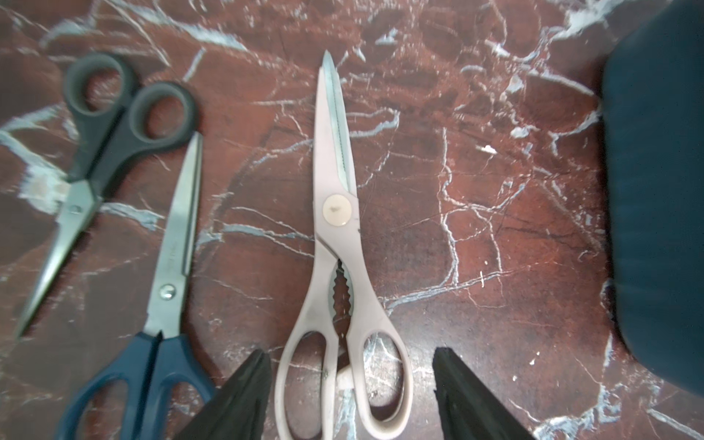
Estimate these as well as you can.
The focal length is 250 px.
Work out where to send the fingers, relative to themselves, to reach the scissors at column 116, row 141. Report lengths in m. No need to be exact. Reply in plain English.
Using the gripper's own axes, the move from the fingertips to the scissors at column 116, row 141 is 0.12 m to the left, 0.06 m up and 0.06 m forward.
